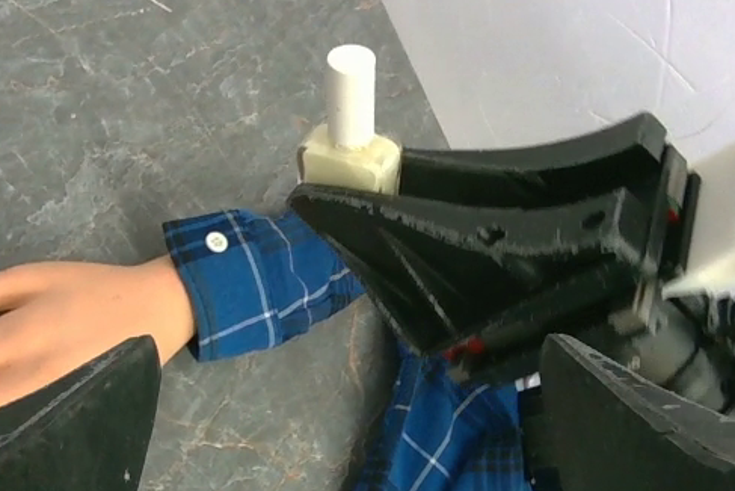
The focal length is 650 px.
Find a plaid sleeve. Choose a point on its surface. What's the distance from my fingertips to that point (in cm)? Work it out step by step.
Where the fingertips would meet: pixel (350, 352), depth ≈ 14.9 cm
Plaid sleeve: pixel (270, 283), depth ≈ 38.8 cm
Ahead = object depth - fingertip depth = 38.8 - 14.9 = 23.9 cm
Right of the fingertips ≈ -5.0 cm
Down from the fingertips ≈ -1.1 cm
Total distance = sqrt(ahead^2 + right^2 + down^2) = sqrt(23.9^2 + (-5.0)^2 + (-1.1)^2) = 24.4 cm
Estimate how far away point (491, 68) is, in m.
0.758
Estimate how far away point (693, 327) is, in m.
0.205
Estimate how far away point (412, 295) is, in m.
0.241
